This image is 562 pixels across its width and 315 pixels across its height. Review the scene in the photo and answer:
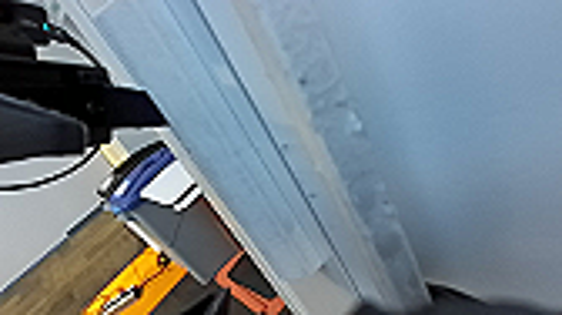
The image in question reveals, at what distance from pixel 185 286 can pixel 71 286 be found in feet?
3.770

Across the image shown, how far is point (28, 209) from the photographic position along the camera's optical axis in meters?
1.677

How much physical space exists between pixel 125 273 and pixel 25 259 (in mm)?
549

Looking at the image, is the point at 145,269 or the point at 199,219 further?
the point at 145,269

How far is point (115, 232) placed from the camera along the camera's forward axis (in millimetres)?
2499

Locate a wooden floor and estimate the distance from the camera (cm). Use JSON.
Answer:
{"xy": [58, 269], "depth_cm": 242.2}

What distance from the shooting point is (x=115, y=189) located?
1.404 meters

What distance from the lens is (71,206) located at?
5.876 ft

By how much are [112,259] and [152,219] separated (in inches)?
46.19

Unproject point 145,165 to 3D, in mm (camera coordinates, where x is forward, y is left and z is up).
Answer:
(1414, 616, -29)

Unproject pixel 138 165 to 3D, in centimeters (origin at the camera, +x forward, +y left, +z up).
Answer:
(147.1, 67.5, -3.0)

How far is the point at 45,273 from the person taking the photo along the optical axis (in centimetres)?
249.1

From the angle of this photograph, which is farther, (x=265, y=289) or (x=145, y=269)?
(x=145, y=269)

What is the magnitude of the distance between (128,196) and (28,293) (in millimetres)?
1916

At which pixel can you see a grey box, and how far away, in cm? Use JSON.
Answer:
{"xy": [178, 226], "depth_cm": 136.8}

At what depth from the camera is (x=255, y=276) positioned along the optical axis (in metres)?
1.365

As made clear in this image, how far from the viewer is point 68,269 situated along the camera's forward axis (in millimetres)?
2350

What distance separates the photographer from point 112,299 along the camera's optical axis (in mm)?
1737
